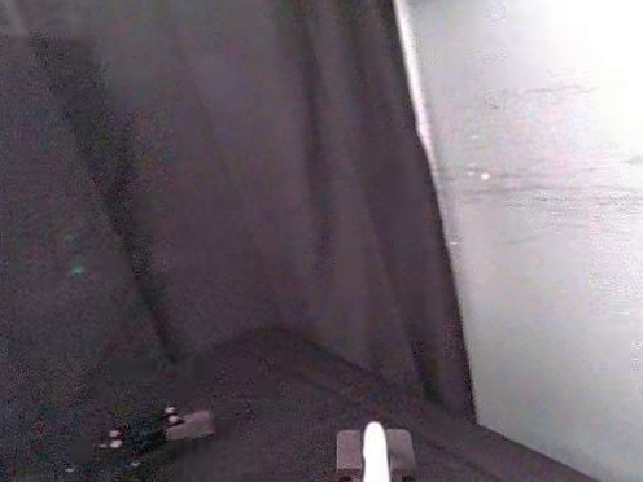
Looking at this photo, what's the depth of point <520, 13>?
0.642 m
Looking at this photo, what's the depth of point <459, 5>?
0.712 m
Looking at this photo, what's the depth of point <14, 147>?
0.674 m
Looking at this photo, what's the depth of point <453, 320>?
0.873 m
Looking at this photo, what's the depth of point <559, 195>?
0.675 m
